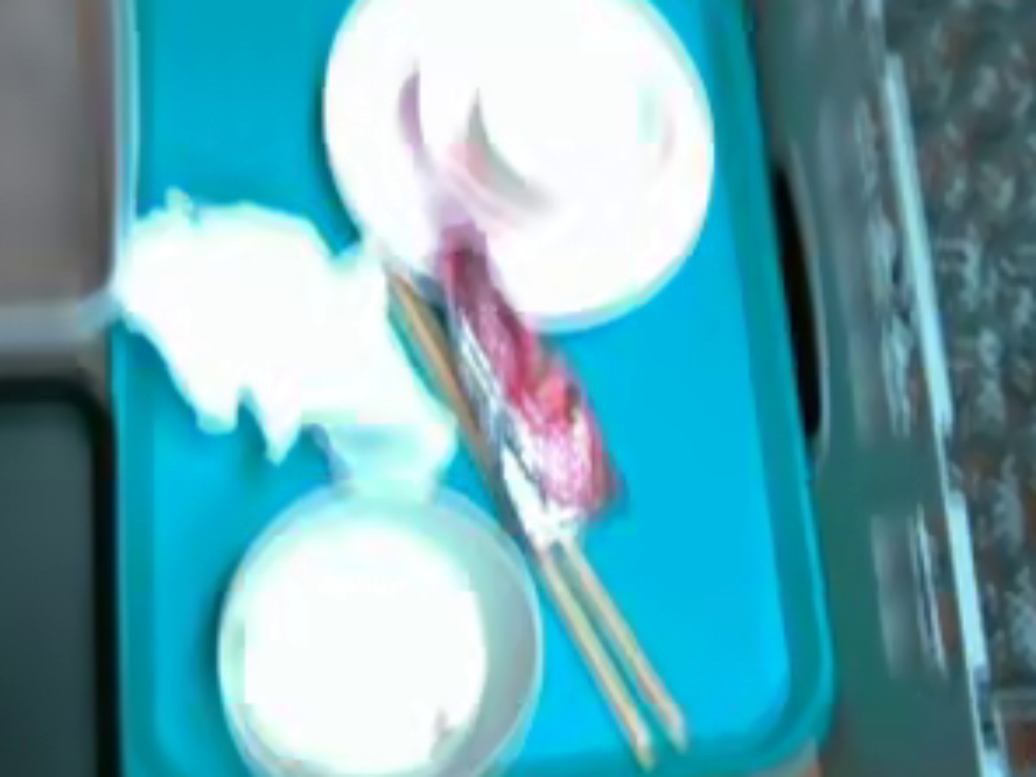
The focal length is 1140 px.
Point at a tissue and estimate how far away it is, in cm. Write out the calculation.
Location: (264, 323)
Edge pixels: (120, 265), (446, 410)
Size in the image = √((446 − 120)² + (410 − 265)²) = 357 px
Actual size ≈ 14.5 cm
Depth = focal length × actual size / size in the image = 1140 × 14.5 / 357 = 46.3 cm
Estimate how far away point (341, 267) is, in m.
0.489
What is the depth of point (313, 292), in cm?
44.4
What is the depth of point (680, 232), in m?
0.529
